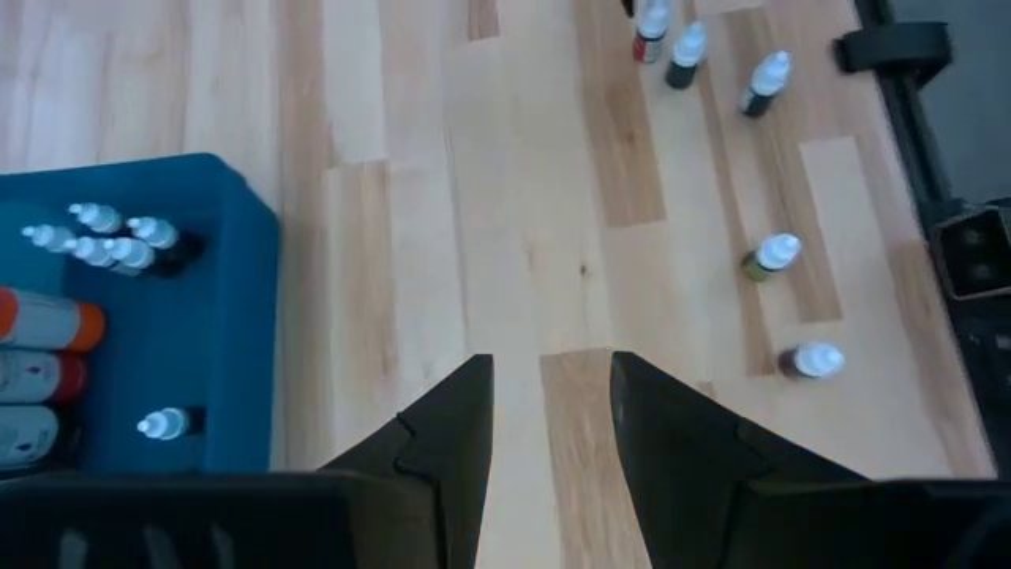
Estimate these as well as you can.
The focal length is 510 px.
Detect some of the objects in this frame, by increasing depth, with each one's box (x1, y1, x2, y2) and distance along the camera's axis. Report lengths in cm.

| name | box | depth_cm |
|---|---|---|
| white bottle red cap | [793, 341, 845, 378] | 25.4 |
| white bottle red cap | [755, 234, 802, 270] | 26.8 |
| white bottle red cap | [136, 408, 190, 441] | 28.9 |
| white bottle red cap | [750, 51, 791, 96] | 29.0 |
| small dropper bottle | [739, 51, 791, 117] | 29.1 |
| white bottle red cap | [671, 22, 708, 68] | 30.1 |
| white bottle orange cap | [0, 288, 106, 352] | 30.1 |
| small dropper bottle | [665, 22, 708, 90] | 30.2 |
| white bottle red cap | [104, 237, 155, 269] | 31.6 |
| small dropper bottle | [103, 237, 183, 278] | 31.8 |
| white bottle red cap | [68, 237, 115, 267] | 31.9 |
| white bottle red cap | [126, 217, 179, 250] | 32.0 |
| white bottle red cap | [22, 224, 74, 253] | 32.5 |
| white bottle red cap | [68, 202, 122, 234] | 32.6 |
| blue plastic bin | [0, 155, 280, 473] | 34.4 |
| small dropper bottle | [126, 217, 204, 264] | 35.0 |

